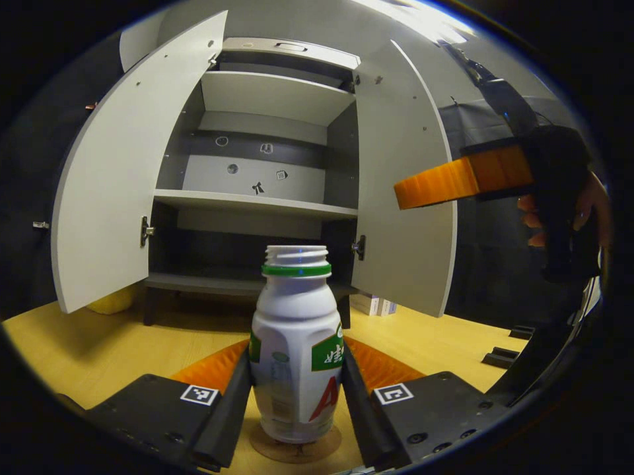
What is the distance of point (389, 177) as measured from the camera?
39.5 cm

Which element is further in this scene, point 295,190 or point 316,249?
point 295,190

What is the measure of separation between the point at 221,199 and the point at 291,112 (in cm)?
52.1

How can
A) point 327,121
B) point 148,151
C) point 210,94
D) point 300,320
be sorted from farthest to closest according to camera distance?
point 327,121, point 210,94, point 148,151, point 300,320

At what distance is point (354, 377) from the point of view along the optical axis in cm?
8.7

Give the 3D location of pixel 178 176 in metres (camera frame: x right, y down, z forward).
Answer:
(-0.408, -0.212, 0.509)

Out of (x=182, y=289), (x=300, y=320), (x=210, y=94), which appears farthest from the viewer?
(x=210, y=94)

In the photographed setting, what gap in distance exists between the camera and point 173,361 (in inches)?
9.39

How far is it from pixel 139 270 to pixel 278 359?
1.180ft

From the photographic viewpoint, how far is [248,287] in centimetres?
40.2

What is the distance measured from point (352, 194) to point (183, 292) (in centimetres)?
64.0

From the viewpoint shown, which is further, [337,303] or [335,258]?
[335,258]

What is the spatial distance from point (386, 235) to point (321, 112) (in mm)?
574

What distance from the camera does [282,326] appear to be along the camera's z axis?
0.094 meters

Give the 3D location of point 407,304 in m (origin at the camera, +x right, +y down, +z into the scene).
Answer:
(0.158, 0.128, 0.322)

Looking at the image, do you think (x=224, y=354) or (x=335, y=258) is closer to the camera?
(x=224, y=354)

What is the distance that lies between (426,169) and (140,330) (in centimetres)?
66.4

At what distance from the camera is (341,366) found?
0.343 feet

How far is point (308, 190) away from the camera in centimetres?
74.5

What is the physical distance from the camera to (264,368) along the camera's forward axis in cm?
9.4

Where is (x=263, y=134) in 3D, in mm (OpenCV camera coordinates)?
(-182, -424, 663)

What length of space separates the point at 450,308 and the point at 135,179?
133.9cm

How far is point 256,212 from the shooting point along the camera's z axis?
22.35 inches
